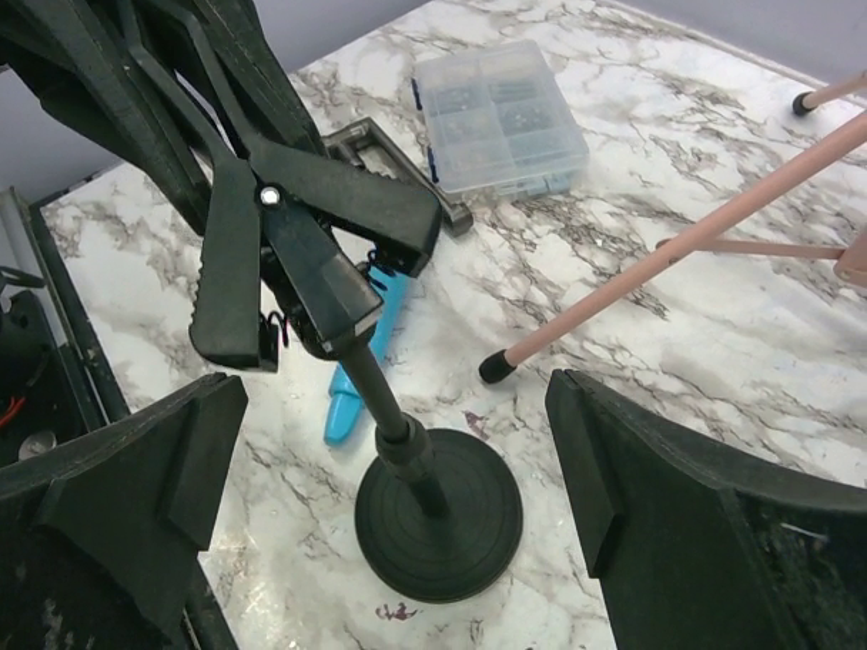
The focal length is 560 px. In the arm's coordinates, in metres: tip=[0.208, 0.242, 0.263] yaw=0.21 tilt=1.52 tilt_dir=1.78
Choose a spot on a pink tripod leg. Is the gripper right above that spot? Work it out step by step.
Pink tripod leg: at (767, 186)
Going straight down, the gripper lands at: (393, 385)
Offset right in the picture: about 0.183 m
Offset up in the picture: about 0.155 m
Picture right, in the arm's axes = (cos(yaw), sin(yaw)) = (cos(0.21), sin(0.21)) = (0.978, 0.208)
Picture up, in the arm's axes = (-sin(yaw), cos(yaw)) = (-0.208, 0.978)
Move = offset right * picture right + offset up * picture up = 0.183 * (0.978, 0.208) + 0.155 * (-0.208, 0.978) = (0.147, 0.190) m
Target = tip + move = (0.208, 0.242) + (0.147, 0.190) = (0.355, 0.432) m
Length of the move = sqrt(0.147^2 + 0.190^2) = 0.240 m
Lined up (within 0.02 m)? 0.240 >= 0.02, so no
